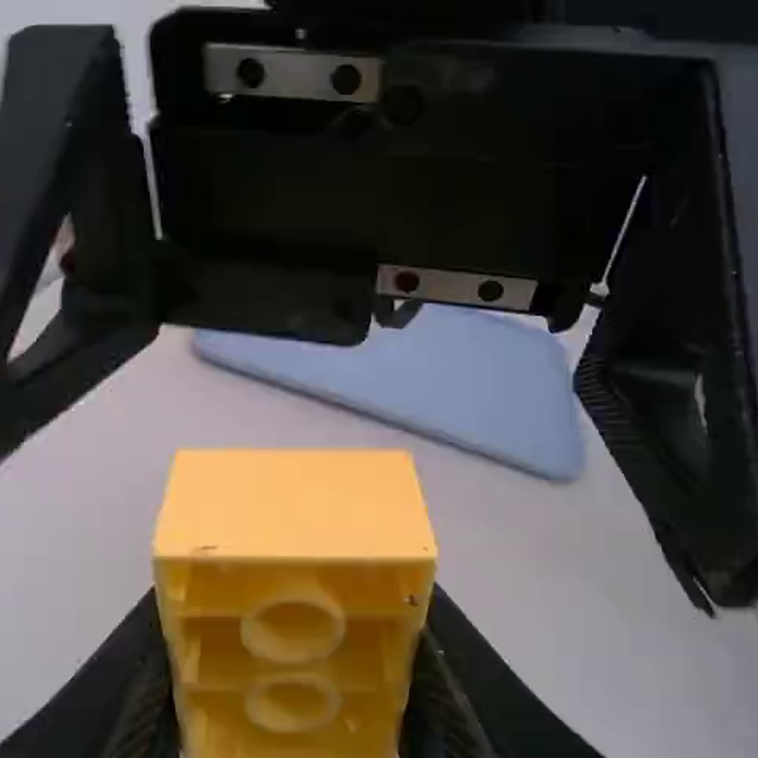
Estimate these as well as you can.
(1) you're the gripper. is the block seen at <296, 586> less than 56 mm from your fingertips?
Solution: yes
